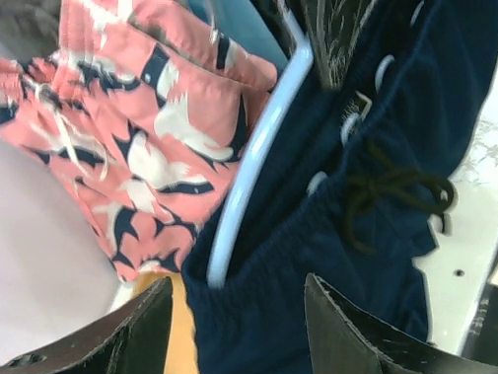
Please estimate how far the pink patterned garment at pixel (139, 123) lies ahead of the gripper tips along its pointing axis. 9.0 in.
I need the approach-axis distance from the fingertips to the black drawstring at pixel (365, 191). 4.0 in.
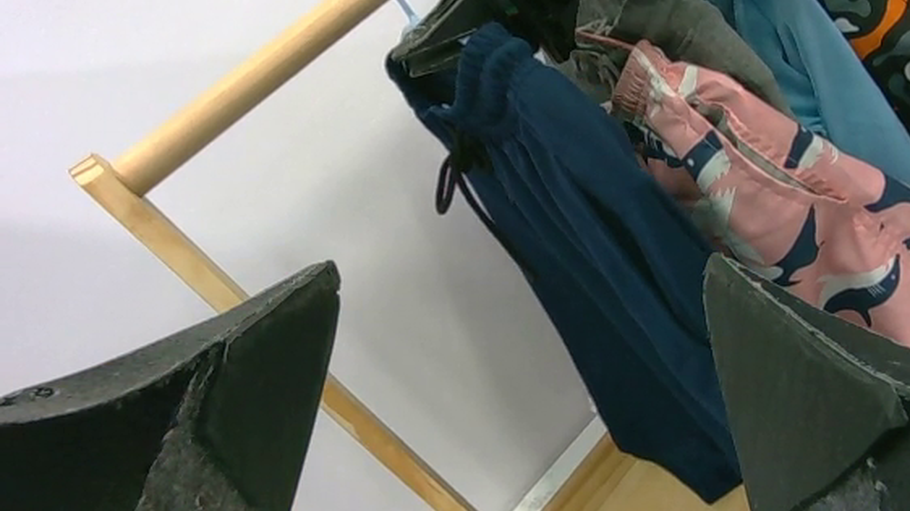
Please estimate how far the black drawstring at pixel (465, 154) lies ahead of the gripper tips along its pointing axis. 8.3 in.
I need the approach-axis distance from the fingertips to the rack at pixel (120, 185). 6.8 in.
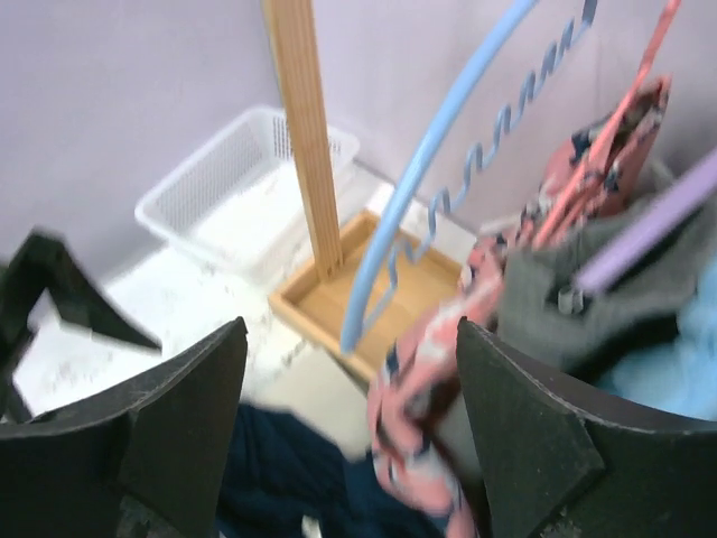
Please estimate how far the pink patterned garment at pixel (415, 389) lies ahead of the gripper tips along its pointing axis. 1.0 in.
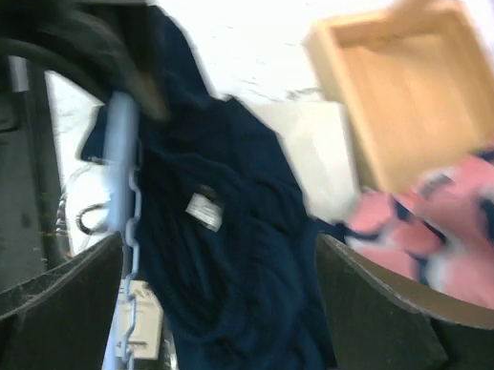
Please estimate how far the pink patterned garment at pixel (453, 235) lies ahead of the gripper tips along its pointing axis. 2.6 in.
